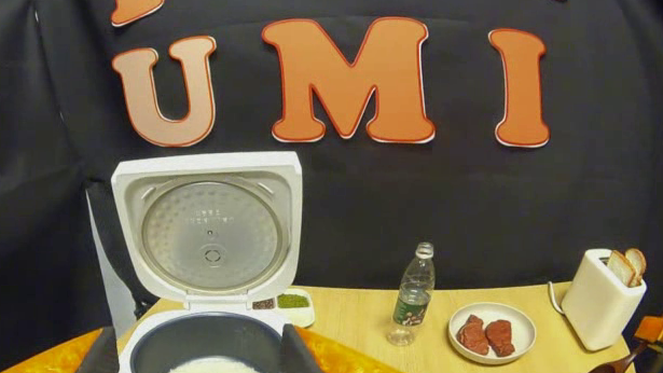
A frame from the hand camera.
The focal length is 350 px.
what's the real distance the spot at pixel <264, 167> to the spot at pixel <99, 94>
0.794 m
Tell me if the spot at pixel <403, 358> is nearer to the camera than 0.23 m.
no
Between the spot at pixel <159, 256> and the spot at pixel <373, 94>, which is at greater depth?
the spot at pixel <373, 94>
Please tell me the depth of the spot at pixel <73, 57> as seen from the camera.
0.765 m
